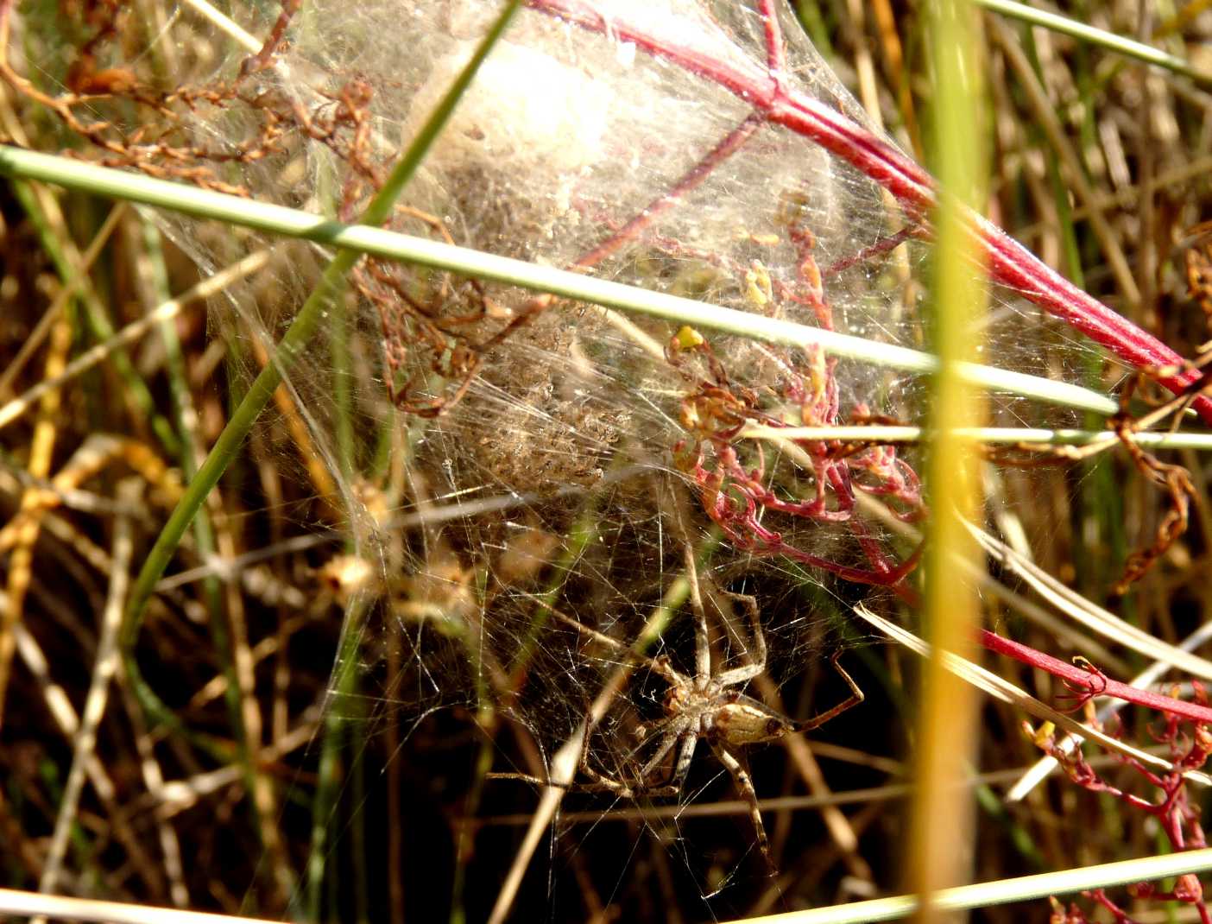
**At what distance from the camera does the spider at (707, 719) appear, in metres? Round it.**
about 0.14 m

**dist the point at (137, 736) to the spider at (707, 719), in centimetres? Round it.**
about 8 cm

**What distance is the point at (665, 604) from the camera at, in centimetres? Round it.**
about 13 cm

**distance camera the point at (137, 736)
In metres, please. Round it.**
about 0.19 m

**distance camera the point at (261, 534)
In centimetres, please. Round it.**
about 19 cm

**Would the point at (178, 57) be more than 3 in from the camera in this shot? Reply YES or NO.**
YES

